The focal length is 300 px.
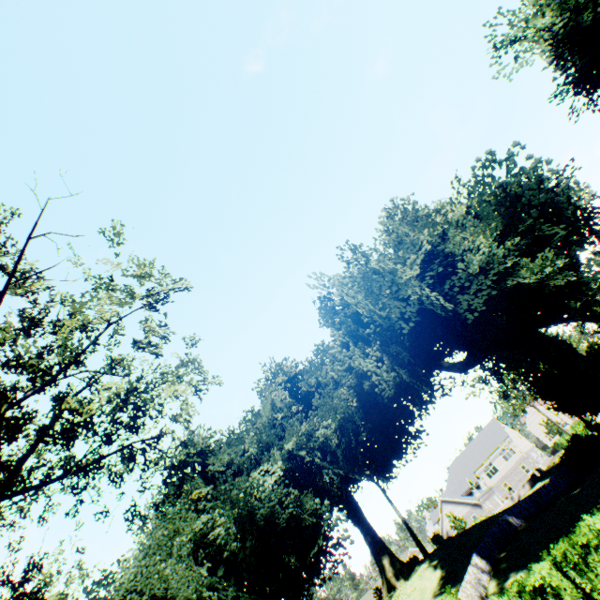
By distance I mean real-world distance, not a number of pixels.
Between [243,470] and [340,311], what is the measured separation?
20.7 metres

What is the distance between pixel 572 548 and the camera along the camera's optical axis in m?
9.73

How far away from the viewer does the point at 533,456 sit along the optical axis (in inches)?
2283

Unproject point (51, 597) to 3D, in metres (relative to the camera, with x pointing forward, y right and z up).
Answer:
(29.70, -24.64, -29.47)

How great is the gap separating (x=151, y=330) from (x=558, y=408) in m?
51.5

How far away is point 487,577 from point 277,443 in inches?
781

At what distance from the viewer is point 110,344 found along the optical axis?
14266mm

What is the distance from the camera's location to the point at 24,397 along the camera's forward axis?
11.7 m

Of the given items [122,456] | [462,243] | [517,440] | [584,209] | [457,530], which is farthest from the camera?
[517,440]

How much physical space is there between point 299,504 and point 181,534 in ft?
37.1

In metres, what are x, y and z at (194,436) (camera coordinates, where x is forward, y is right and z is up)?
(32.53, -11.44, -14.79)

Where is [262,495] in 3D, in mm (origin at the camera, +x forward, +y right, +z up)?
(25172, -3107, -16401)

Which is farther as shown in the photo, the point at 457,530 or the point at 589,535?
the point at 457,530

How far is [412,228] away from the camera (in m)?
19.0

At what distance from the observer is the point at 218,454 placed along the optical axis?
31219 millimetres

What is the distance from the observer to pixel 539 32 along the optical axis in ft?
64.0

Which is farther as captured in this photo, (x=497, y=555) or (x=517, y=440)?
(x=517, y=440)

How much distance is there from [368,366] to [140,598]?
2309cm

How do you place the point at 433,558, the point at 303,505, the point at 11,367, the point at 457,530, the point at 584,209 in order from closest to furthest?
the point at 11,367 → the point at 584,209 → the point at 303,505 → the point at 433,558 → the point at 457,530

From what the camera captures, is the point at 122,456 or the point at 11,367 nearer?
the point at 11,367

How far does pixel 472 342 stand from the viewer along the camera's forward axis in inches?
802

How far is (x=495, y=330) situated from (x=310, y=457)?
22366mm

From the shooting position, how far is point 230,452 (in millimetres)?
30969
